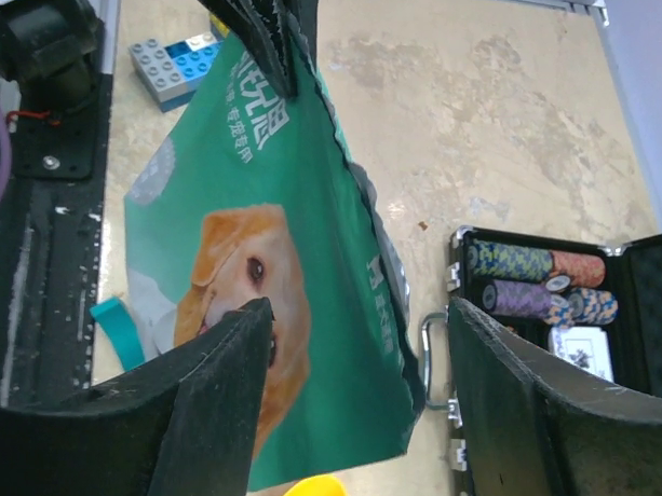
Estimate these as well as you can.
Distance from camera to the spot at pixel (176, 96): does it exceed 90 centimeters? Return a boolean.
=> False
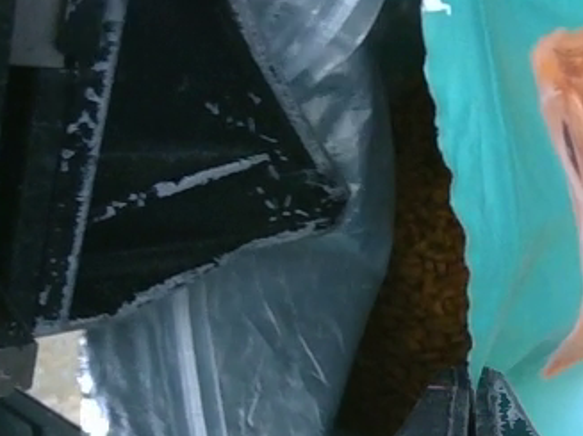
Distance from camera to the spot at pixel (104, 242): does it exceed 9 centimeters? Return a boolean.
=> True
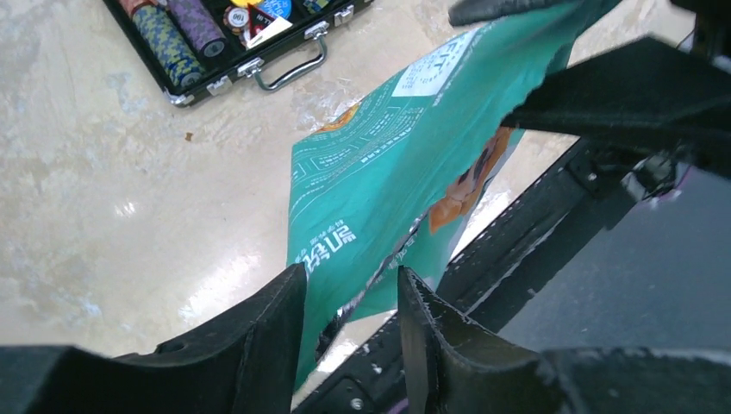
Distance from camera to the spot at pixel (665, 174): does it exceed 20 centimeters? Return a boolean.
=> True
